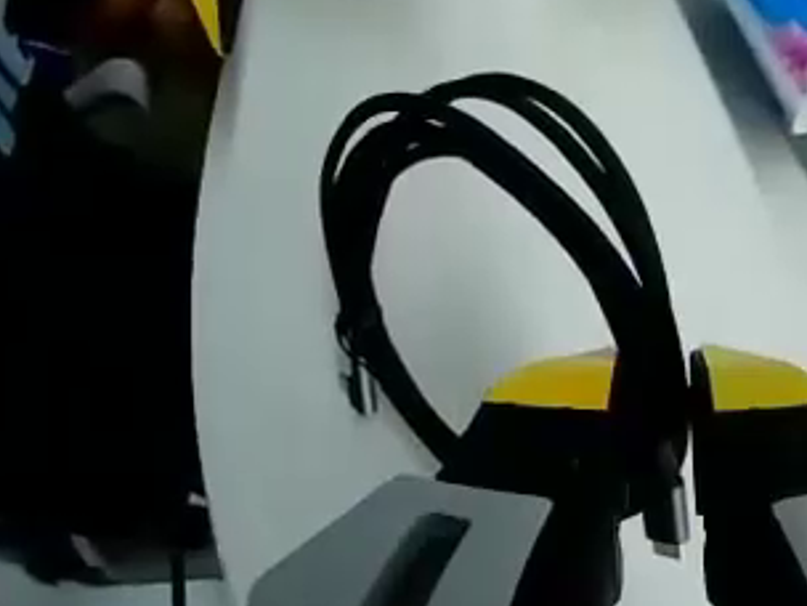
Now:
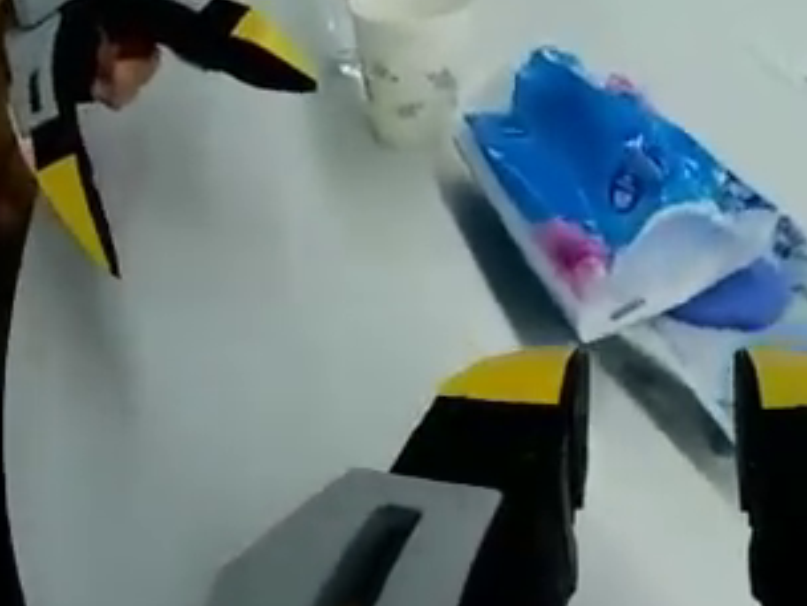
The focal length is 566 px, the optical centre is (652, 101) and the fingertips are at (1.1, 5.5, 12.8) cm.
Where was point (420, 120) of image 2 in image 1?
out of view
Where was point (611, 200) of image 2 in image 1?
out of view
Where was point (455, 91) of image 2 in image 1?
out of view
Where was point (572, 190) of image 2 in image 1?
[803, 4]
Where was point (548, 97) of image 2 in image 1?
out of view
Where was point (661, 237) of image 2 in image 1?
out of view
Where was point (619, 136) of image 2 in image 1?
out of view
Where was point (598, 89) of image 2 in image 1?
out of view
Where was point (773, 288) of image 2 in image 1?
out of view
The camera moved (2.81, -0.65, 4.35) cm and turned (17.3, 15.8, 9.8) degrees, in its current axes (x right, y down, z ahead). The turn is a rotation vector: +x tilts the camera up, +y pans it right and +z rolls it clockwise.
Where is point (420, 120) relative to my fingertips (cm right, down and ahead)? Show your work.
Same point in image 1: out of view, so can't triangulate
Depth by eye: about 29.6 cm
Right of the camera: about -12.9 cm
Down from the camera: about 1.1 cm
From the fingertips = (right, down, depth) - fingertips = (-12.9, 1.1, 29.6) - (1.1, 5.5, 12.8) = (-14.0, -4.4, 16.8) cm
Between the fingers? no
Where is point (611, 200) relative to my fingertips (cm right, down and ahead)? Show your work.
Same point in image 1: out of view, so can't triangulate
Depth by eye: about 21.3 cm
Right of the camera = (x - centre x) * depth / focal length = (611 - 652) * 21.3 / 566 = -1.5 cm
Down from the camera = (y - centre y) * depth / focal length = (200 - 101) * 21.3 / 566 = 3.7 cm
From the fingertips = (right, down, depth) - fingertips = (-1.5, 3.7, 21.3) - (1.1, 5.5, 12.8) = (-2.6, -1.8, 8.5) cm
Between the fingers? no
